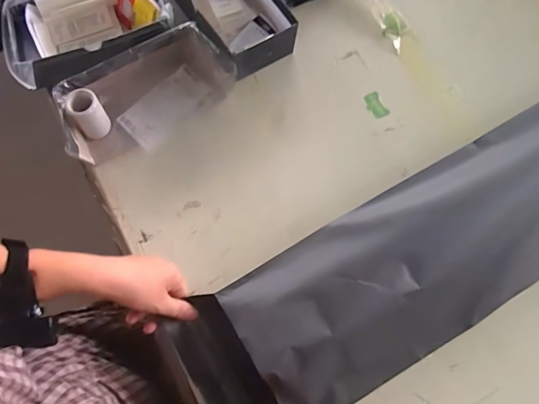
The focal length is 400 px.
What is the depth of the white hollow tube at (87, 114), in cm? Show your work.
Endpoints: (73, 90), (102, 139)
Actual size: about 7.7 cm
Apparent size = sqrt((102 - 73)^2 + (139 - 90)^2) = 57 px
Depth = focal length * actual size / apparent size = 400 * 7.7 / 57 = 54.0 cm
